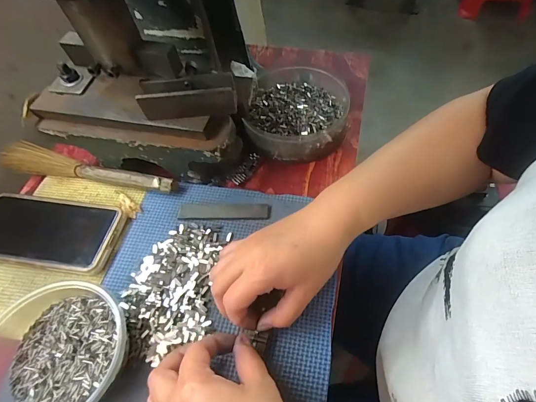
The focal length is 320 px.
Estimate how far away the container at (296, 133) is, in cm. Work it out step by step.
Opposite edges: (242, 118), (348, 118)
Real span ~ 13.8 cm
Span in pixels = 348 - 242 = 106 px
Distance = focal length * real span / span in pixels = 320 * 13.8 / 106 = 41.7 cm
